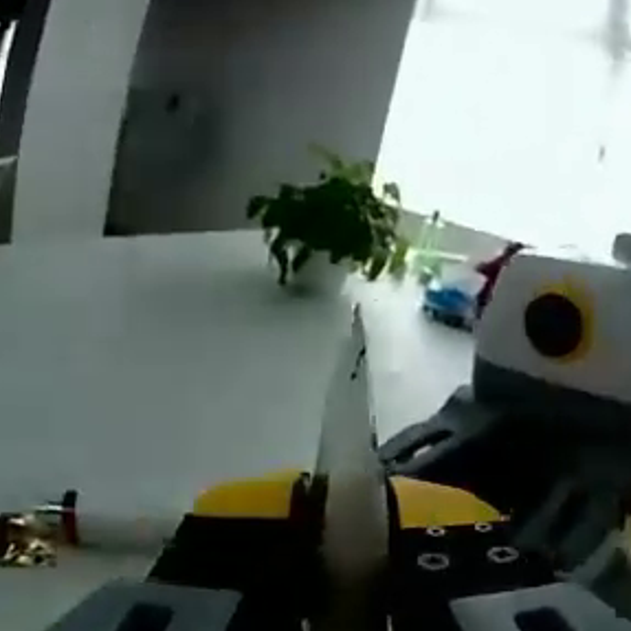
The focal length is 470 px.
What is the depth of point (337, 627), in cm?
7.3
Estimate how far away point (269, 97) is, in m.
2.933
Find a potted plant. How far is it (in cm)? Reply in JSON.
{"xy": [326, 227], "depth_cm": 106.8}
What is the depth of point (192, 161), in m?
3.260
